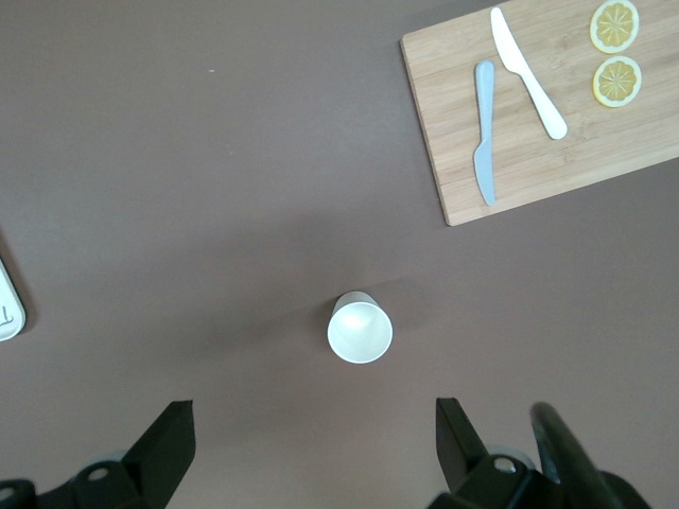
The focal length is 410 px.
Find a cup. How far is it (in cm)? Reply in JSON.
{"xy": [359, 328], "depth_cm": 54.6}
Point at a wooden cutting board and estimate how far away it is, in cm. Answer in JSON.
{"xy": [609, 142], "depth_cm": 51.8}
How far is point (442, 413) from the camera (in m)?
0.138
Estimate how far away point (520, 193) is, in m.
0.524
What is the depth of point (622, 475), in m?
0.632
